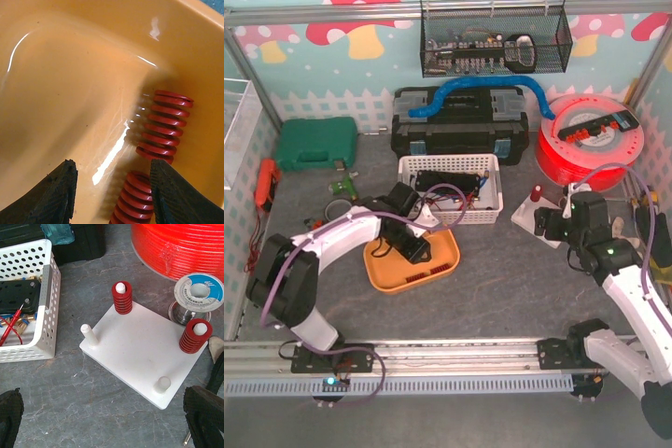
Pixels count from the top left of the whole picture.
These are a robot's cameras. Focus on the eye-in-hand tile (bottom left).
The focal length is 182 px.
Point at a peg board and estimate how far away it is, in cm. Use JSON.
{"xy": [137, 343], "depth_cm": 28.2}
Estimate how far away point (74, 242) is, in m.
0.343
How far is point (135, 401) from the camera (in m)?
0.262
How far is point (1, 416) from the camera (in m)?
0.076
